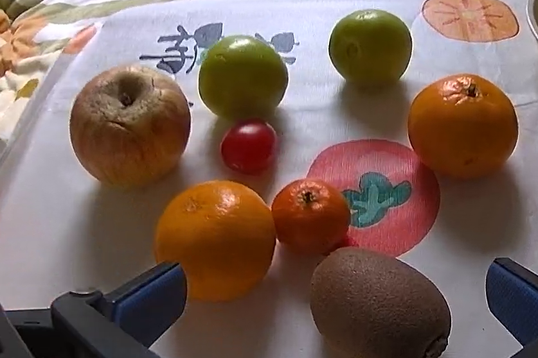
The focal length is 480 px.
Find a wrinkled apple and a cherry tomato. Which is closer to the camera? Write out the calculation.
Wrinkled apple: pixel (129, 126), depth ≈ 22.8 cm
Cherry tomato: pixel (248, 146), depth ≈ 26.2 cm
Depths: 22.8 < 26.2
Closer to the camera: wrinkled apple
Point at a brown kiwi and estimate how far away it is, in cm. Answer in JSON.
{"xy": [380, 313], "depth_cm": 17.6}
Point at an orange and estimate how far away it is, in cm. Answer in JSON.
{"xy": [216, 239], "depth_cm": 19.8}
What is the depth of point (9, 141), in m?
0.275
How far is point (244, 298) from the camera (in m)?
0.220
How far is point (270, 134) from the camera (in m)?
0.270
